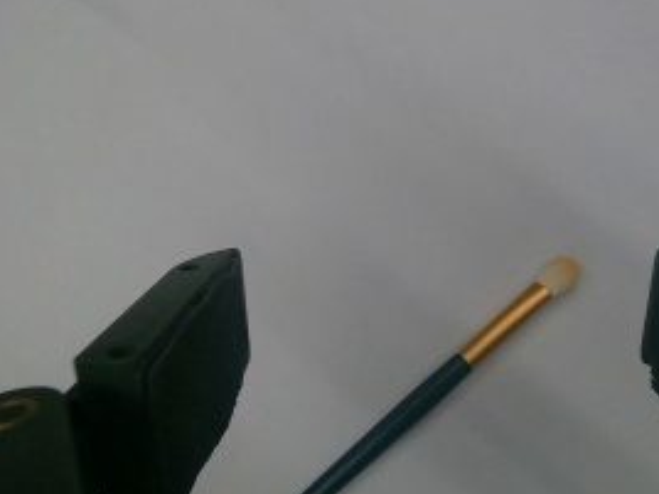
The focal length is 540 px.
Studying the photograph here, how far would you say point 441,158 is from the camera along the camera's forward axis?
18.4cm

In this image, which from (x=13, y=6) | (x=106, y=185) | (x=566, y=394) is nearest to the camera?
(x=566, y=394)

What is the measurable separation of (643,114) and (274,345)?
0.495ft

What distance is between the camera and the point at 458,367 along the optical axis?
0.524 feet

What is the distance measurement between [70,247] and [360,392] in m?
0.113

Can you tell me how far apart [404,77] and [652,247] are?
105mm

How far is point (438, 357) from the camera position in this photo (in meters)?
0.167

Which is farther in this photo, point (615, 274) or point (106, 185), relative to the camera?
point (106, 185)

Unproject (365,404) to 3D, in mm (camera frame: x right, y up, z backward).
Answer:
(12, -49, -167)

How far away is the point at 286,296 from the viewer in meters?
0.180

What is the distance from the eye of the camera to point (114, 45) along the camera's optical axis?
0.710 ft

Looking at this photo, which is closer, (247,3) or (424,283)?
(424,283)

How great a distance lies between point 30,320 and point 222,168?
0.267 feet

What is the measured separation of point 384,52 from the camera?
0.650 ft

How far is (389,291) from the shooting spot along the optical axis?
0.175 m

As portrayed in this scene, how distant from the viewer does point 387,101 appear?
193mm

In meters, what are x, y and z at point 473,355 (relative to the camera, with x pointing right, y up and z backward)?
(0.044, -0.033, -0.160)

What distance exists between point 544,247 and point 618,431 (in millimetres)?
61

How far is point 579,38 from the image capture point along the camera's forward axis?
0.616 feet

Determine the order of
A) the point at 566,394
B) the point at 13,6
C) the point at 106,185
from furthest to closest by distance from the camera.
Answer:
the point at 13,6
the point at 106,185
the point at 566,394

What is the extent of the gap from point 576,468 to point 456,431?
0.037 metres

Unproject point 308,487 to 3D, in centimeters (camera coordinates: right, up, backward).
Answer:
(-0.6, -7.3, -16.3)
